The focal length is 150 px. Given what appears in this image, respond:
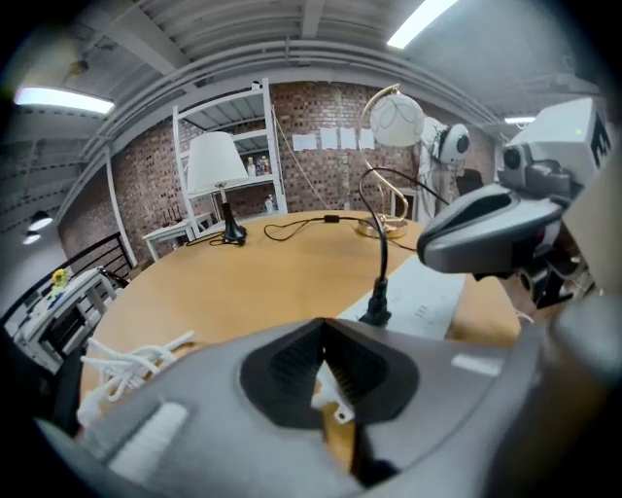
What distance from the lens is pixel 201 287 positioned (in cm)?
22.8

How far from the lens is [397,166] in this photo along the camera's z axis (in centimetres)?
182.1

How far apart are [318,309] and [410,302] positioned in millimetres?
112

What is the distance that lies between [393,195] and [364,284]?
2193mm

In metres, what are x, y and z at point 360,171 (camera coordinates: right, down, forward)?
(0.603, -1.013, 1.783)

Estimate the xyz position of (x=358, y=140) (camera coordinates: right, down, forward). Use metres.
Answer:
(0.558, -1.385, 1.607)

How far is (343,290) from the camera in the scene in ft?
0.638

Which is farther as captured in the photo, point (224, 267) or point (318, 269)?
point (224, 267)

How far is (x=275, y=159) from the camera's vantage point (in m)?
1.093

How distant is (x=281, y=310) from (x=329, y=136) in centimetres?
200.8

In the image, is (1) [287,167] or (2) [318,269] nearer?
(2) [318,269]

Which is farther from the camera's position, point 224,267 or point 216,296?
point 224,267

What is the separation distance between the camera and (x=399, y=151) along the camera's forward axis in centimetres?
172.7

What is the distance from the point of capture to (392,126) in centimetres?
23.2

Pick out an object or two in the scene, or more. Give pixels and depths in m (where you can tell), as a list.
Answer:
- plug (374,309)
- strip (419,302): 0.147 m

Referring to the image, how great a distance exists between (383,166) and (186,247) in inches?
89.95

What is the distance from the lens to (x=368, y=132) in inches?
62.03

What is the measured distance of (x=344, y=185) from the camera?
1.830 m
